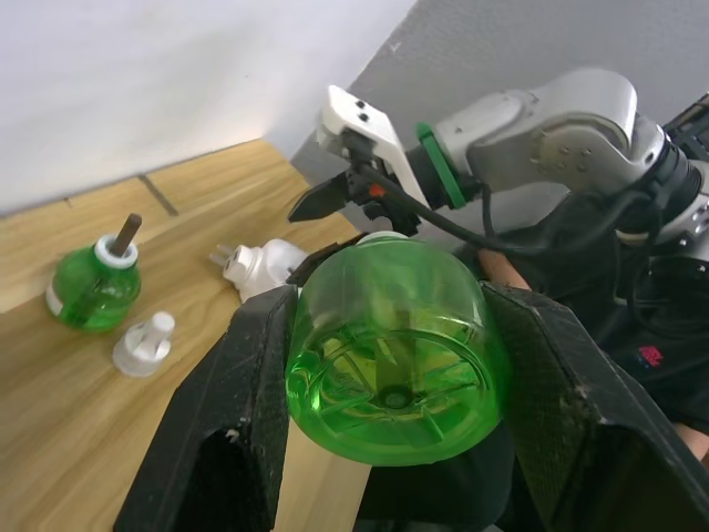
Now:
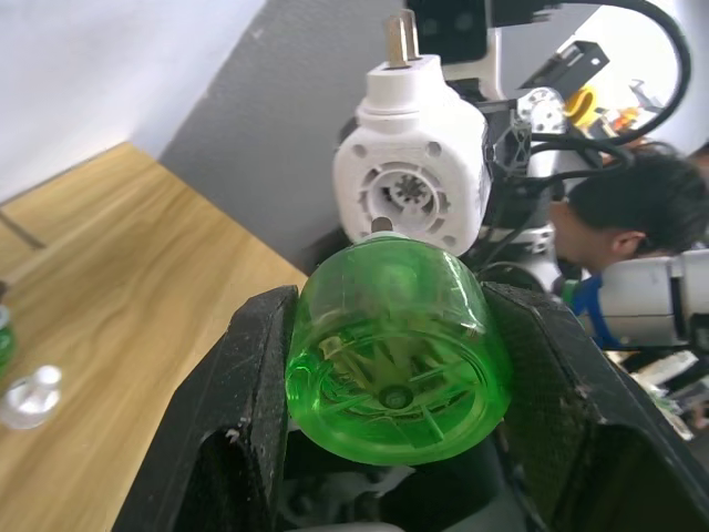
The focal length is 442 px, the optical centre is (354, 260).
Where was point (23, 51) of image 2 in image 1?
[193, 11]
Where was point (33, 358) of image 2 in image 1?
[152, 310]
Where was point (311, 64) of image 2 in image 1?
[446, 78]
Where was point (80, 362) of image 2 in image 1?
[193, 326]
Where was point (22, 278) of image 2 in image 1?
[155, 237]
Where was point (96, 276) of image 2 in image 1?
[220, 249]
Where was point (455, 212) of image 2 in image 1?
moved
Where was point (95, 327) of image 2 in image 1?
[212, 295]
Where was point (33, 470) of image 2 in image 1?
[136, 418]
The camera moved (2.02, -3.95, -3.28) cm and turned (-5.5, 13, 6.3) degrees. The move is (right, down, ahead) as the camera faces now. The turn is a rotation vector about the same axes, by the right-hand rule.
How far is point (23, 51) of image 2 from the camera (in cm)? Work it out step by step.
In image 1: (193, 11)
Lens distortion: small
With the camera's turn undone = (193, 11) rotated by (5.5, -13, -6.3) degrees = (15, -58)
Shift in y = -58 - 51 = -109 px
Pixels from centre = -58 - 260 = -318 px
Depth = (focal length · move down - pixels from centre · move ahead) / shift = (442 · (-3.95) - (-318) · (-3.28)) / (-109) = (-1745.9 - 1043.04) / (-109) = -2788.94 / (-109) = 25.6 cm
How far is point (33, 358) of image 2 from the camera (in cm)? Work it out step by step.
In image 1: (152, 310)
Lens distortion: small
With the camera's turn undone = (152, 310) rotated by (5.5, -13, -6.3) degrees = (23, 302)
Shift in y = 302 - 358 = -56 px
Pixels from centre = 302 - 260 = 42 px
Depth = (focal length · move down - pixels from centre · move ahead) / shift = (442 · (-3.95) - 42 · (-3.28)) / (-56) = (-1745.9 - (-137.76)) / (-56) = -1608.14 / (-56) = 28.7 cm
